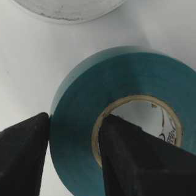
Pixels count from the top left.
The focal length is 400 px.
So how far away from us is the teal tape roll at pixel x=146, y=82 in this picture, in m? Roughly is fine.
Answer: The teal tape roll at pixel x=146, y=82 sits 0.14 m from the camera.
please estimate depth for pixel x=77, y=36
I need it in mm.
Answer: Relative to the camera, pixel x=77, y=36 sits at a depth of 192 mm.
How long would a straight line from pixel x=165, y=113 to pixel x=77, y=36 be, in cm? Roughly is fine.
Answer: Taking depth into account, pixel x=165, y=113 and pixel x=77, y=36 are 7 cm apart.
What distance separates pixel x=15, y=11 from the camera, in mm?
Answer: The camera is separated from pixel x=15, y=11 by 187 mm.
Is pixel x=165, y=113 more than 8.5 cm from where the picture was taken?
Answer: yes
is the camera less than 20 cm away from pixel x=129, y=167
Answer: yes
